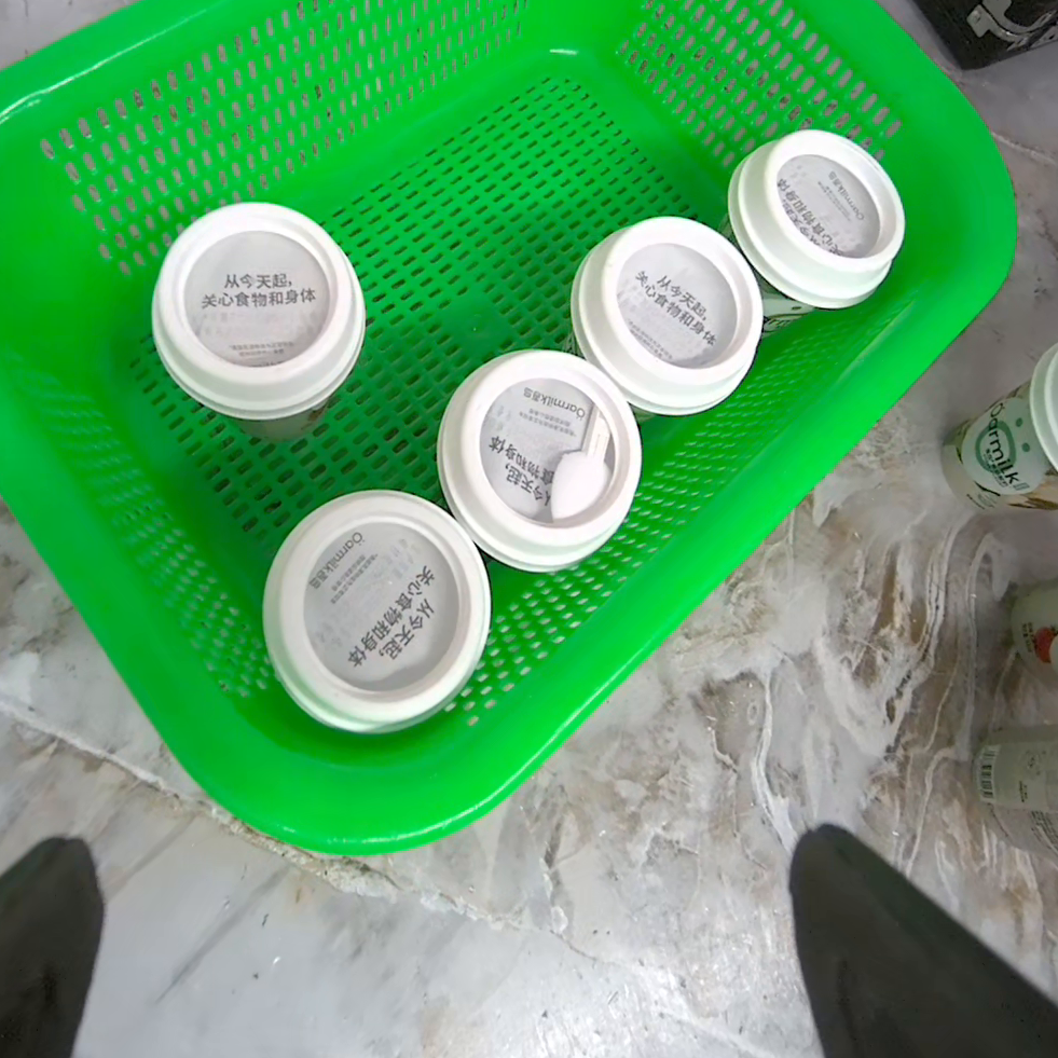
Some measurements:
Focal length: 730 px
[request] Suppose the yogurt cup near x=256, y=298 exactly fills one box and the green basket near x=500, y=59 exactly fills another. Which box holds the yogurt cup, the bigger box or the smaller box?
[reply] the smaller box
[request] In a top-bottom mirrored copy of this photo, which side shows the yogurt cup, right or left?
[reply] left
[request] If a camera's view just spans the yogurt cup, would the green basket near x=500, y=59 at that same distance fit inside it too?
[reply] no
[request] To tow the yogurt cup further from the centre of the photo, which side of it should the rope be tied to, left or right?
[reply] left
